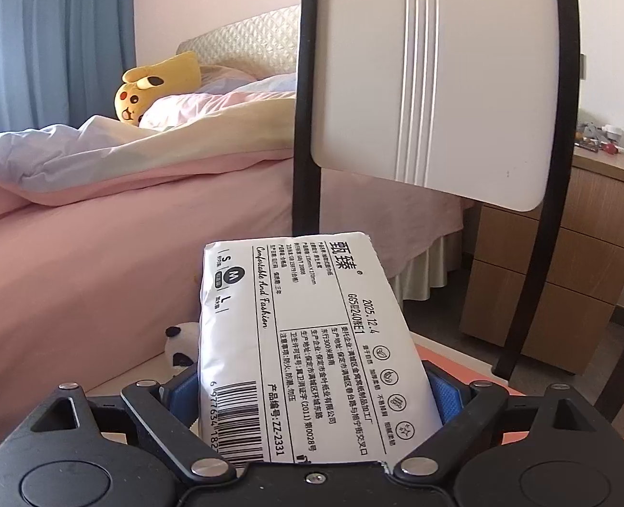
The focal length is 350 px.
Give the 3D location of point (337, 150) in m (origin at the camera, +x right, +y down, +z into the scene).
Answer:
(0.031, -0.127, 0.427)

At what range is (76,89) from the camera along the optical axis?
2.029 m

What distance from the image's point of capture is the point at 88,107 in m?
2.145

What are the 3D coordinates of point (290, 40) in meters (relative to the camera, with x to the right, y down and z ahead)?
(-0.093, -0.888, 1.300)

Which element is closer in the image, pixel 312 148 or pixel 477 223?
pixel 312 148

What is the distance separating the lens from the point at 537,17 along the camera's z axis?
22.4cm

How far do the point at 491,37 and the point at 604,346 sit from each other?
1.046 meters

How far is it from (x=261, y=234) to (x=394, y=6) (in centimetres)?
32.9

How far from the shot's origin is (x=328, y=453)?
84 millimetres

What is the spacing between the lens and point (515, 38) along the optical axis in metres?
0.248

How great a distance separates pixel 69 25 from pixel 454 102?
9.485ft

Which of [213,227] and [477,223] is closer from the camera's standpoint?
[213,227]

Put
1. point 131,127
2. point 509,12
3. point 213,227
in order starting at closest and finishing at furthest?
point 509,12 < point 213,227 < point 131,127

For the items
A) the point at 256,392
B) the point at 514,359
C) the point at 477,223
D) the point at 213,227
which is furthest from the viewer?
the point at 477,223

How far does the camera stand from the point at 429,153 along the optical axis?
349 mm

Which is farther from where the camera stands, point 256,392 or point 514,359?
point 514,359

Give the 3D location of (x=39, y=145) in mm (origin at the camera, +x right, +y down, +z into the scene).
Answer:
(-416, -173, 410)

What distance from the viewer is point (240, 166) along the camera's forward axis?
48.2 cm

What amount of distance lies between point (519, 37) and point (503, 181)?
14.5cm

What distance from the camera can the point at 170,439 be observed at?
59mm

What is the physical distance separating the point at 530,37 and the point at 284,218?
0.378 meters

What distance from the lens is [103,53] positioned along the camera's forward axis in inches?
82.36

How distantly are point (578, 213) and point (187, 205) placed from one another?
0.741m
